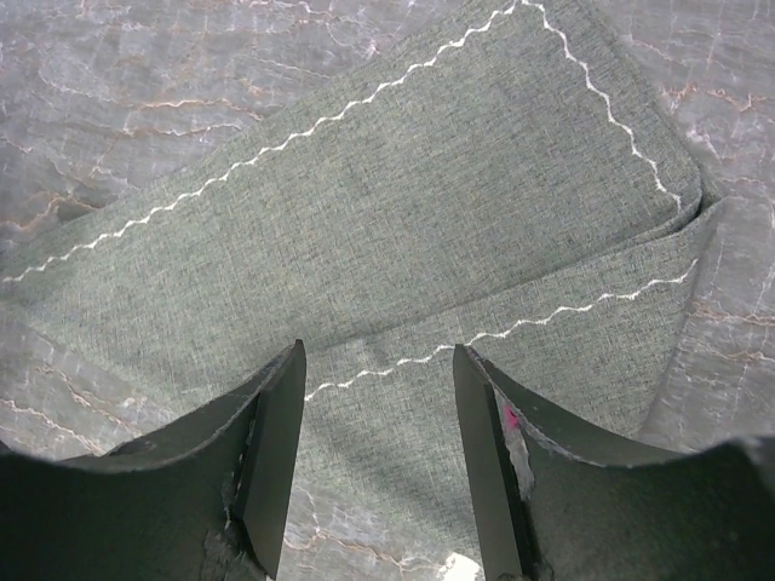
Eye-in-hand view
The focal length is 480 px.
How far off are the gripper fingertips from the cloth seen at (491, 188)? about 0.162 m
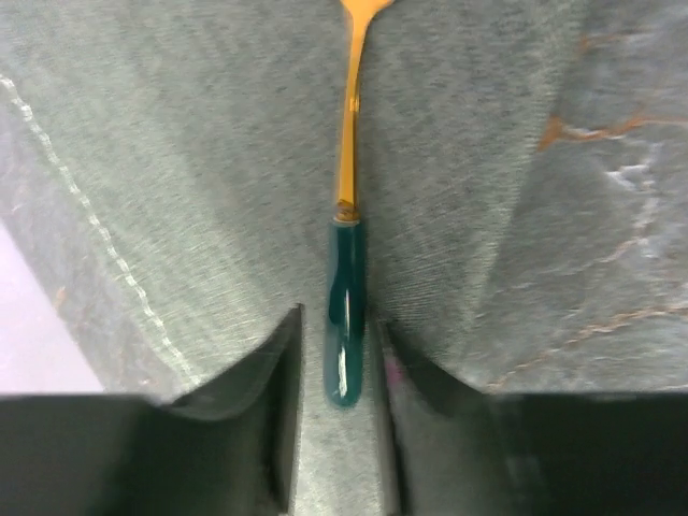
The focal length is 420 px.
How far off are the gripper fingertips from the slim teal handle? about 0.004 m
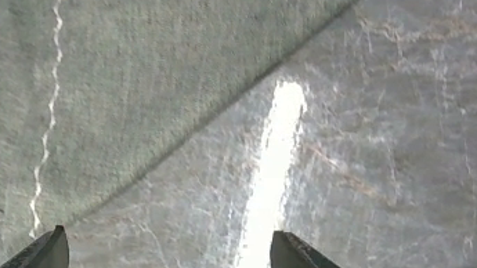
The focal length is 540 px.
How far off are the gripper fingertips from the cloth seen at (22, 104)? about 0.253 m
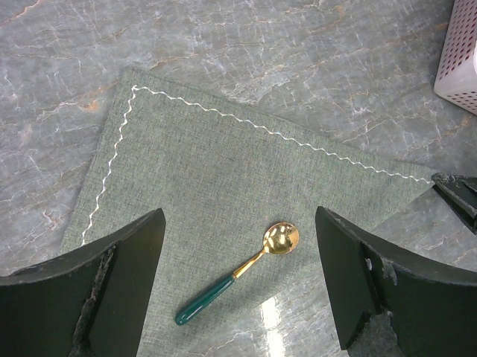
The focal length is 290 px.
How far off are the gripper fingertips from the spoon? about 0.248 m
